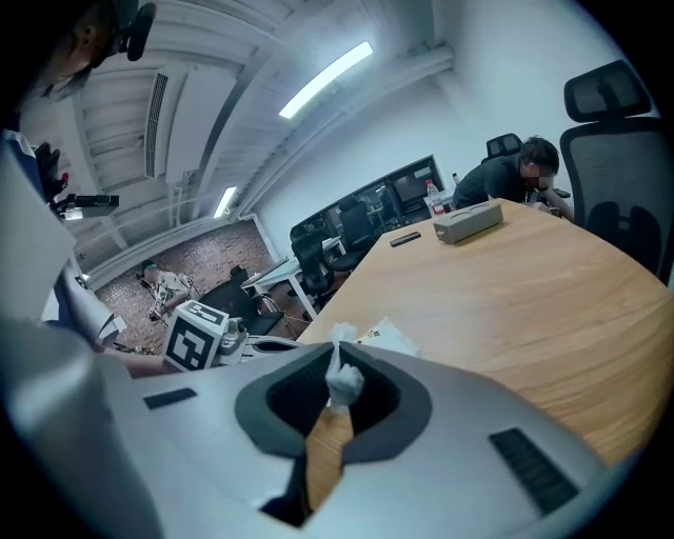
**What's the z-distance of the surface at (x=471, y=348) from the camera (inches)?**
6.7 in.

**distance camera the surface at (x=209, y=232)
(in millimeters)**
3530 mm.

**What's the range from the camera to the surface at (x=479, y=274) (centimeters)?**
28.6 cm.

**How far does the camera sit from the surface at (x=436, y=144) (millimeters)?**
1870 mm.

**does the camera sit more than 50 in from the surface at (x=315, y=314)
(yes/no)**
Yes.

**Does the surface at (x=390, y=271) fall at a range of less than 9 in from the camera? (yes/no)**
No.

